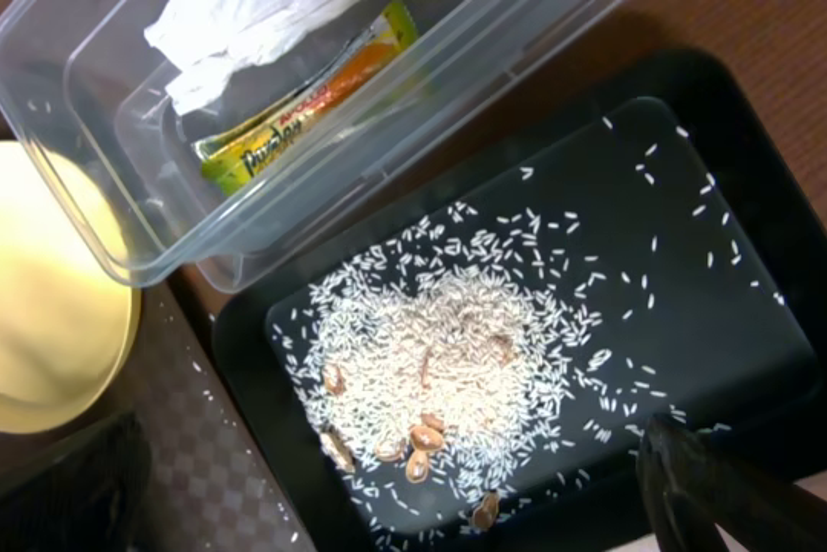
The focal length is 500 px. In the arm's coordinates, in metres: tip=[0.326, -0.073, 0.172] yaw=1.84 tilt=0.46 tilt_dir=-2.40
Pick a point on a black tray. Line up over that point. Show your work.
Black tray: at (801, 420)
Spot straight below the gripper: (462, 332)
Gap right in the picture ~ 0.158 m
Gap up in the picture ~ -0.036 m
Picture right, in the arm's axes = (cos(yaw), sin(yaw)) = (cos(1.84), sin(1.84)) = (-0.266, 0.964)
Picture up, in the arm's axes = (-sin(yaw), cos(yaw)) = (-0.964, -0.266)
Move = gap right * picture right + gap up * picture up = 0.158 * (-0.266, 0.964) + (-0.036) * (-0.964, -0.266) = (-0.007, 0.162) m
Goal = tip + move = (0.326, -0.073) + (-0.007, 0.162) = (0.319, 0.089) m
Distance to move = sqrt((-0.007)**2 + 0.162**2) = 0.162 m
Lined up already (within 0.02 m)? 0.162 >= 0.02, so no
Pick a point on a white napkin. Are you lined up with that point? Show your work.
White napkin: at (216, 37)
Spot straight below the gripper: (462, 332)
Gap right in the picture ~ -0.126 m
Gap up in the picture ~ 0.156 m
Picture right, in the arm's axes = (cos(yaw), sin(yaw)) = (cos(1.84), sin(1.84)) = (-0.266, 0.964)
Picture up, in the arm's axes = (-sin(yaw), cos(yaw)) = (-0.964, -0.266)
Move = gap right * picture right + gap up * picture up = -0.126 * (-0.266, 0.964) + 0.156 * (-0.964, -0.266) = (-0.117, -0.163) m
Goal = tip + move = (0.326, -0.073) + (-0.117, -0.163) = (0.209, -0.236) m
Distance to move = sqrt((-0.117)**2 + (-0.163)**2) = 0.201 m
Lined up (within 0.02 m)? 0.201 >= 0.02, so no
